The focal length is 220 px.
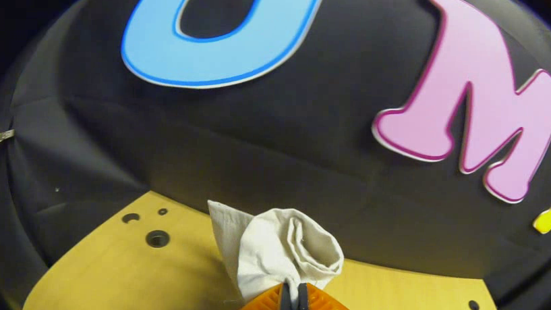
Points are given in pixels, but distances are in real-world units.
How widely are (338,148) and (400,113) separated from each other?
9.5 centimetres

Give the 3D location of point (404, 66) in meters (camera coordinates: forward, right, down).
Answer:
(0.197, 0.140, -0.123)

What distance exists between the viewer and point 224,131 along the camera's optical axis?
29.9 cm

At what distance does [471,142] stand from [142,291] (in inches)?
22.58

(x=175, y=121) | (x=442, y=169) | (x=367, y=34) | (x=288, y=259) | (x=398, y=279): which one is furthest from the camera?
(x=398, y=279)

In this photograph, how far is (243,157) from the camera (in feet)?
1.04

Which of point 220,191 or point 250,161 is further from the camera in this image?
point 220,191

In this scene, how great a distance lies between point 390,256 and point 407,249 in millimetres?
49

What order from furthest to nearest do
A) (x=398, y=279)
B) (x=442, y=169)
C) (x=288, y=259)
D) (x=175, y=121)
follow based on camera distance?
(x=398, y=279) > (x=175, y=121) > (x=442, y=169) > (x=288, y=259)

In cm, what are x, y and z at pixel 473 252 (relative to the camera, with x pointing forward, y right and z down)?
(29.1, 46.1, 23.3)

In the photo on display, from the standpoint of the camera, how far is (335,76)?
226mm

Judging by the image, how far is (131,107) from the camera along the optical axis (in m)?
0.31

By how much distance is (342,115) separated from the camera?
24.7cm

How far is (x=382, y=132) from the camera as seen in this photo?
0.24 metres

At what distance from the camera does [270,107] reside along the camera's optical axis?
0.866ft

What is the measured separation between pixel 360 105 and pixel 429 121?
91mm

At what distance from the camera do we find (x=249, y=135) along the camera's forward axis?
292 mm

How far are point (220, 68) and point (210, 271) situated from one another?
14.90 inches

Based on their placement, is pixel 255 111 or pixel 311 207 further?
pixel 311 207

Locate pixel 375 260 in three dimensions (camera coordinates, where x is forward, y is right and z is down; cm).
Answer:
(38.9, 22.3, 26.1)

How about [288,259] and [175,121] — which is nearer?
[288,259]

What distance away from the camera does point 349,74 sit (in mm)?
221

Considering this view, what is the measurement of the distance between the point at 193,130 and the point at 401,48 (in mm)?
304
